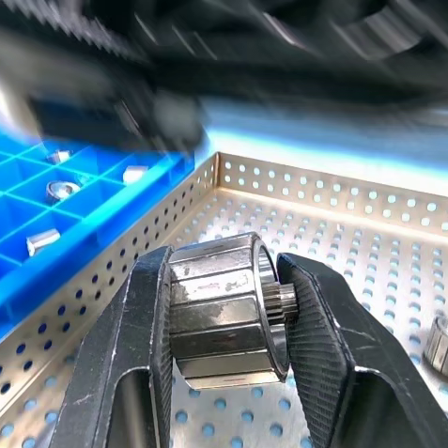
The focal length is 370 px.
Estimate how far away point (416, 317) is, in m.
0.24
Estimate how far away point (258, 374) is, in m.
0.08
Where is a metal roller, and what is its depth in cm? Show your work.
Location: (231, 309)
Edge pixels: (226, 239), (239, 384)
Apparent size = √((239 - 226)² + (384 - 239)²) = 146 px
Real size ≈ 3.4 cm
Distance = focal length × real size / apparent size = 370 × 3.4 / 146 = 8.6 cm
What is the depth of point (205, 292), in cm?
8.4
